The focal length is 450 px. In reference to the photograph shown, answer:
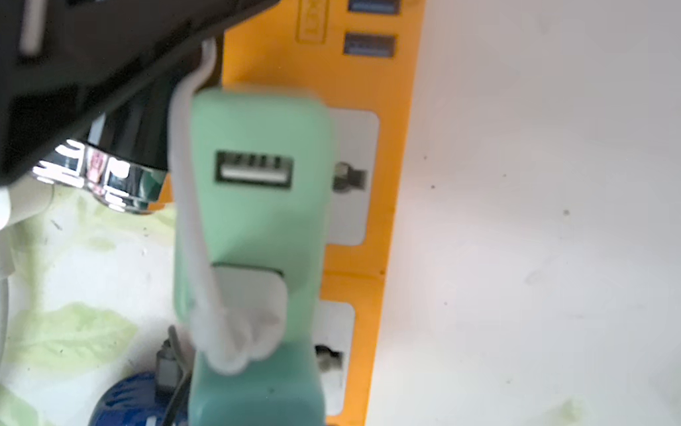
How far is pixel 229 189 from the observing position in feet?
0.254

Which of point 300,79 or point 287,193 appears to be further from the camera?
point 300,79

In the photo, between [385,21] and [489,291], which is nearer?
[385,21]

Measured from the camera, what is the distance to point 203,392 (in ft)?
0.244

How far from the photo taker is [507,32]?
0.493 ft

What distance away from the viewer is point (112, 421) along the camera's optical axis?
14.6 cm

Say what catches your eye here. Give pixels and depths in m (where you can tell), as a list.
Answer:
- cable [183,193]
- green adapter [253,207]: 0.079 m

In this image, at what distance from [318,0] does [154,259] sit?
10.1 centimetres

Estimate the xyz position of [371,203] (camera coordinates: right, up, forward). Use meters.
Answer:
(0.007, 0.002, 0.125)

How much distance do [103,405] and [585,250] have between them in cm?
17.8

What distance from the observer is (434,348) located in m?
0.177

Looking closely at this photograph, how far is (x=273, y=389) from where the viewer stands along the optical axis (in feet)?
0.250

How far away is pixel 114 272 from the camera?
15.4 cm

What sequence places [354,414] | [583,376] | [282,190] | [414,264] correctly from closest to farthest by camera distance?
[282,190] < [354,414] < [414,264] < [583,376]

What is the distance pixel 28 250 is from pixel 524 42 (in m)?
0.183

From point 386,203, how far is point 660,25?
103 millimetres

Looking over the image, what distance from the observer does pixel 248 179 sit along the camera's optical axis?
0.258 ft

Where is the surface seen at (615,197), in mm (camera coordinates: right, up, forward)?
(88, 5, 169)
